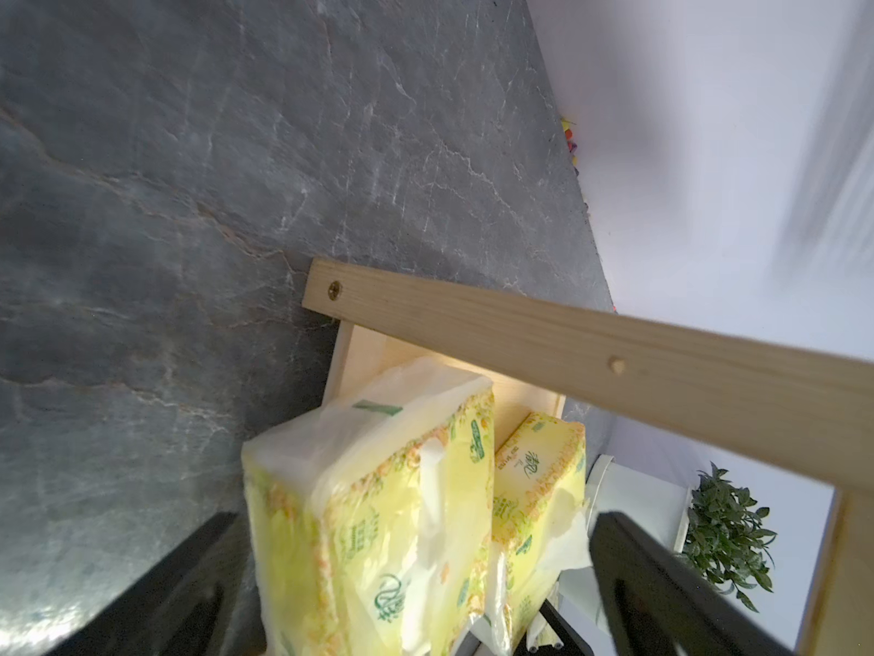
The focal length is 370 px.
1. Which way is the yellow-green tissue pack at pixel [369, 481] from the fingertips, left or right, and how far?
Left by 1.3 centimetres
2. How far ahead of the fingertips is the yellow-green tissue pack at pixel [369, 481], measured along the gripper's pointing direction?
1.9 centimetres
